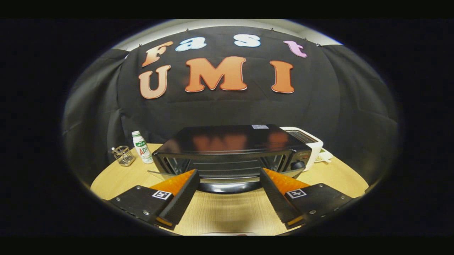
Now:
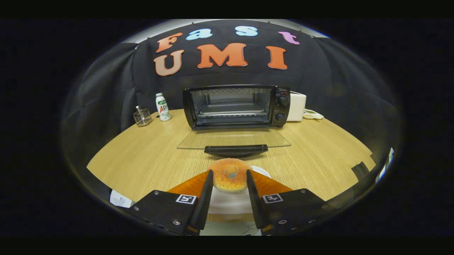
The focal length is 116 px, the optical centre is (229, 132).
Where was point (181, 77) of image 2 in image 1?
[168, 102]
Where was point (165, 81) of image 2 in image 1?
[151, 105]
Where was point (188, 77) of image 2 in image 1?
[175, 102]
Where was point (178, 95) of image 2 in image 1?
[166, 125]
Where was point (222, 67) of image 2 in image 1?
[215, 92]
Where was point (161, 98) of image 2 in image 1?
[139, 139]
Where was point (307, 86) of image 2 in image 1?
[313, 114]
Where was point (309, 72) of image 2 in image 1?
[316, 95]
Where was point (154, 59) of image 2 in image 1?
[139, 76]
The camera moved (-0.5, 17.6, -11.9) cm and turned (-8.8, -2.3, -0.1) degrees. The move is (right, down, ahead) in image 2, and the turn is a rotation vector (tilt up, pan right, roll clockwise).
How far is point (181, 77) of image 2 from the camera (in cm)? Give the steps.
In image 1: (168, 102)
Lens distortion: too large to triangulate
Depth ≈ 79.7 cm
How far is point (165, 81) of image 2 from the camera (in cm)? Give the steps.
In image 1: (151, 105)
Lens distortion: too large to triangulate
Depth ≈ 81.8 cm
